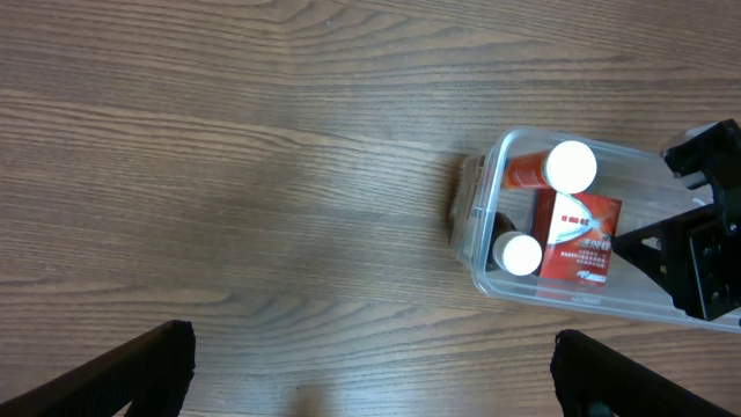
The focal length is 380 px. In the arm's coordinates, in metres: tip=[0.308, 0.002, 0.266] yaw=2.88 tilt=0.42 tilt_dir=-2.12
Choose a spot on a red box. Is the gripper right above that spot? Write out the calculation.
Red box: at (574, 220)
Where the gripper would land: (335, 229)
Gap right in the picture ≈ 0.225 m
Gap up in the picture ≈ 0.011 m
Picture right, in the arm's axes = (cos(yaw), sin(yaw)) = (cos(2.88), sin(2.88)) = (-0.966, 0.259)
Picture up, in the arm's axes = (-sin(yaw), cos(yaw)) = (-0.259, -0.966)
Move = gap right * picture right + gap up * picture up = 0.225 * (-0.966, 0.259) + 0.011 * (-0.259, -0.966) = (-0.220, 0.048) m
Target = tip + move = (0.308, 0.002) + (-0.220, 0.048) = (0.088, 0.050) m
Length of the move = sqrt((-0.220)^2 + 0.048^2) = 0.225 m
Lined up (within 0.02 m)? 0.225 >= 0.02, so no
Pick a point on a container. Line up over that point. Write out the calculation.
Container: at (633, 180)
Where the gripper would land: (335, 229)
Gap right in the picture ≈ 0.320 m
Gap up in the picture ≈ 0.051 m
Picture right, in the arm's axes = (cos(yaw), sin(yaw)) = (cos(2.88), sin(2.88)) = (-0.966, 0.259)
Picture up, in the arm's axes = (-sin(yaw), cos(yaw)) = (-0.259, -0.966)
Move = gap right * picture right + gap up * picture up = 0.320 * (-0.966, 0.259) + 0.051 * (-0.259, -0.966) = (-0.322, 0.034) m
Target = tip + move = (0.308, 0.002) + (-0.322, 0.034) = (-0.014, 0.036) m
Length of the move = sqrt((-0.322)^2 + 0.034^2) = 0.324 m
Already lined up (within 0.02 m)? 0.324 >= 0.02, so no
